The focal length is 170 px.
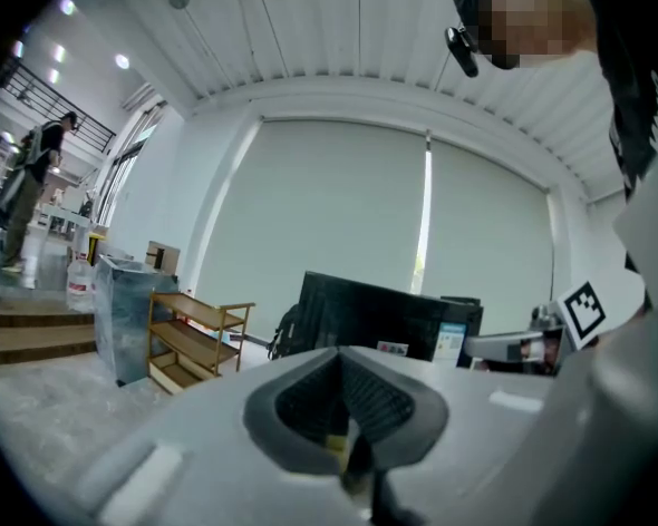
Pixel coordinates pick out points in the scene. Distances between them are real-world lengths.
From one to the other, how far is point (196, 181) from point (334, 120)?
1593mm

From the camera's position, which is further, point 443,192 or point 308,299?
point 443,192

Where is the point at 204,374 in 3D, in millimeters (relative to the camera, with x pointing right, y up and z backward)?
(-1011, -905, -1029)

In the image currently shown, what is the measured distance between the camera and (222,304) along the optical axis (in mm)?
1327

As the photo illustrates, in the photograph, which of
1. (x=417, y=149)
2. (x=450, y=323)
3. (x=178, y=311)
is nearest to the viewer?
(x=450, y=323)

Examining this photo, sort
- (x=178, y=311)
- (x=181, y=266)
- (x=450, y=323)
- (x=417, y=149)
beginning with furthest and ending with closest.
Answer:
(x=417, y=149)
(x=181, y=266)
(x=178, y=311)
(x=450, y=323)

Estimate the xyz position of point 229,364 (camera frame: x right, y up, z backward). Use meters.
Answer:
(-0.749, -0.762, -1.037)

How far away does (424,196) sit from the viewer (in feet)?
4.425

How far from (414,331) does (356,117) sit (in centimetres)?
213.1

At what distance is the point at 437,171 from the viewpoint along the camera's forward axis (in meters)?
1.375

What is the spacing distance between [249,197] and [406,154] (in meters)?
1.609

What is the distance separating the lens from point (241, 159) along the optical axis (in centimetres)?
156.4

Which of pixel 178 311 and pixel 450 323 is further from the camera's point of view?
pixel 178 311

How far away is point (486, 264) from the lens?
46.72 inches

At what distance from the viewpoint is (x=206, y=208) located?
1.325 m

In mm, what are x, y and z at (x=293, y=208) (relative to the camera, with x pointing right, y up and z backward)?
(-308, 477, -1426)

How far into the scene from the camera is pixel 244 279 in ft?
4.440

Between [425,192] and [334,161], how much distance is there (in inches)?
35.79

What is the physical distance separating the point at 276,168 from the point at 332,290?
1.650 metres

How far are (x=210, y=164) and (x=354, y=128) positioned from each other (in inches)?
60.57

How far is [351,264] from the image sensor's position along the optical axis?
1.317 meters

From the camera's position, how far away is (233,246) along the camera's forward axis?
4.600 ft

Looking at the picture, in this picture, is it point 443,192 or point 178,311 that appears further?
point 443,192
